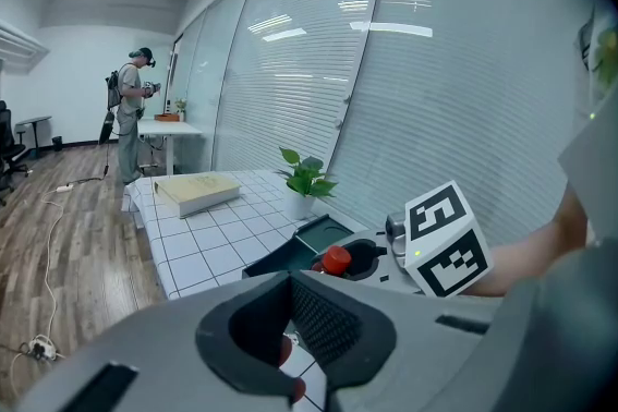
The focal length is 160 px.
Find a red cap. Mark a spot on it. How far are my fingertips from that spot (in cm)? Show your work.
Where the fingertips would meet: pixel (297, 268), depth ≈ 11.0 cm
Red cap: pixel (336, 259), depth ≈ 17.4 cm
Forward = object depth - fingertip depth = 17.4 - 11.0 = 6.4 cm
Right of the fingertips ≈ 4.9 cm
Down from the fingertips ≈ 2.3 cm
Total distance = sqrt(forward^2 + right^2 + down^2) = sqrt(6.4^2 + 4.9^2 + 2.3^2) = 8.4 cm
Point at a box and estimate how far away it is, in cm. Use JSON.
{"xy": [312, 235], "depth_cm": 34.4}
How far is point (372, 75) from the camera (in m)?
0.51
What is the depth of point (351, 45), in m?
0.52
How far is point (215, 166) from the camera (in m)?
1.39
